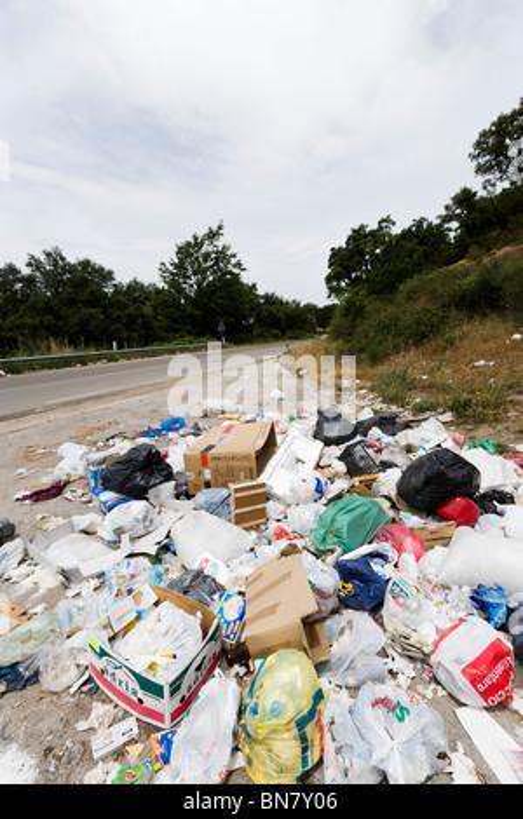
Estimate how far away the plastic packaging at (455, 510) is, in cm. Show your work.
Edges: (436, 512), (480, 511)
Real span ~ 29.0 cm
Apparent span = sqrt((480 - 436)**2 + (512 - 511)**2) = 44 px
Focal length ~ 330 px
Depth = focal length * real span / apparent span = 330 * 29.0 / 44 = 217.5 cm
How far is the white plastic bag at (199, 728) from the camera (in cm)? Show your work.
Edges: (222, 671), (173, 783)
Real span ~ 40.5 cm
Apparent span = sqrt((222 - 173)**2 + (783 - 671)**2) = 122 px
Depth = focal length * real span / apparent span = 330 * 40.5 / 122 = 109.5 cm
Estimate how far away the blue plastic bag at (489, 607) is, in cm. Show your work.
Edges: (495, 584), (495, 629)
Real span ~ 20.8 cm
Apparent span = 629 - 584 = 45 px
Depth = focal length * real span / apparent span = 330 * 20.8 / 45 = 152.5 cm
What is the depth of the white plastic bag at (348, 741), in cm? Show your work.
Edges: (345, 692), (345, 783)
Real span ~ 29.6 cm
Apparent span = 783 - 692 = 91 px
Depth = focal length * real span / apparent span = 330 * 29.6 / 91 = 107.3 cm
